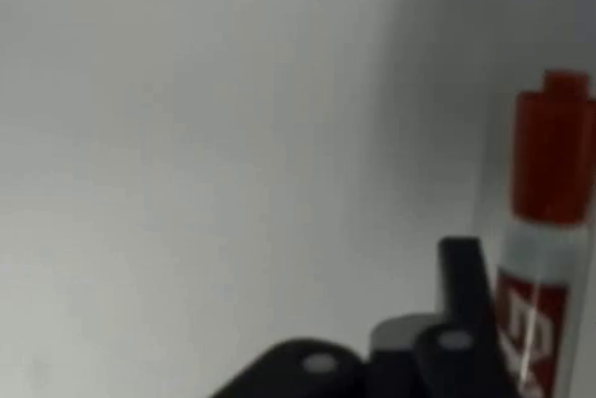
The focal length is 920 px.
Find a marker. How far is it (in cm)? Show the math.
Position in the image: (560, 119)
Edge pixels: (505, 236), (588, 249)
Span in pixels = sqrt((588 - 505)^2 + (249 - 236)^2) = 84 px
True span: about 1.6 cm
Distance = focal length * true span / span in pixels = 920 * 1.6 / 84 = 17.5 cm
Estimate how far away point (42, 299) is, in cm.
18.8
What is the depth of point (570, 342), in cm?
18.9
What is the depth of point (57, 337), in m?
0.190
